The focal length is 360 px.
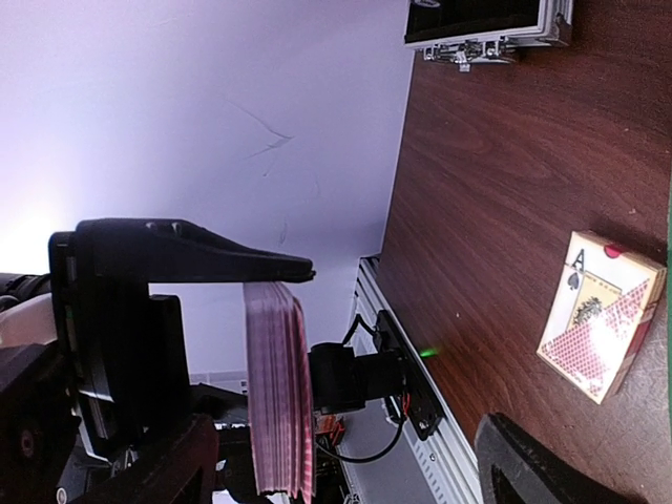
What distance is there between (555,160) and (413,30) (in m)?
0.214

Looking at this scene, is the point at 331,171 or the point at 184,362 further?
the point at 331,171

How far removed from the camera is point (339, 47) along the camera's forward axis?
16.58 inches

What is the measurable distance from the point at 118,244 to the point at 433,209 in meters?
0.341

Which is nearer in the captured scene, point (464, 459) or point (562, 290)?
point (562, 290)

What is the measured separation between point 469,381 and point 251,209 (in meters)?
0.382

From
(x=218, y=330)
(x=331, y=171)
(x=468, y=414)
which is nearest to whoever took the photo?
(x=468, y=414)

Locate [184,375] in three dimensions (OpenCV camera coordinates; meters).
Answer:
(-0.084, 0.067, 0.170)

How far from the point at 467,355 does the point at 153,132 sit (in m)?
0.478

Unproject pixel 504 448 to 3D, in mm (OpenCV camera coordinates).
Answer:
(43, 53, 78)

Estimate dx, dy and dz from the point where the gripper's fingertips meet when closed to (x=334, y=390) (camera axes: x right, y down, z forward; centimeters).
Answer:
(-1.0, 11.2, 30.9)

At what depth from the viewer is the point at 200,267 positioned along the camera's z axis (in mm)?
116

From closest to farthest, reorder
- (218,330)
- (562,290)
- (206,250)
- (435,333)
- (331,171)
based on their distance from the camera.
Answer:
(206,250), (562,290), (435,333), (331,171), (218,330)

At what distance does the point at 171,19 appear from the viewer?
0.351 meters

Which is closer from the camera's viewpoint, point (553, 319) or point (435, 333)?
point (553, 319)

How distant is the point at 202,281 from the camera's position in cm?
11.7

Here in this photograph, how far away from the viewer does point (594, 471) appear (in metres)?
0.173

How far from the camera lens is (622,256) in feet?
0.513

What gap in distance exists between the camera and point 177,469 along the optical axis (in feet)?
0.237

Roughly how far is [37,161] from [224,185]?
30.7 cm

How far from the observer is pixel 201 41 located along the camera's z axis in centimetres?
37.7

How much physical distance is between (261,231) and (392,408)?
1.123ft

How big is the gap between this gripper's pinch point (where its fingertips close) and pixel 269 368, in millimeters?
32

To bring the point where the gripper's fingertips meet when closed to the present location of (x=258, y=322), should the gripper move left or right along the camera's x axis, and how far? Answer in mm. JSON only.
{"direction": "left", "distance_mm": 22}

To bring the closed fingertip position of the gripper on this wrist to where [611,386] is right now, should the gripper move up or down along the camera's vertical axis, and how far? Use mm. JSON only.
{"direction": "down", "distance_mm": 29}

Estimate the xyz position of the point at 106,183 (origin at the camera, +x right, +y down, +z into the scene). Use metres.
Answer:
(-0.345, -0.098, 0.441)

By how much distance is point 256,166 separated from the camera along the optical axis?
49.0 cm
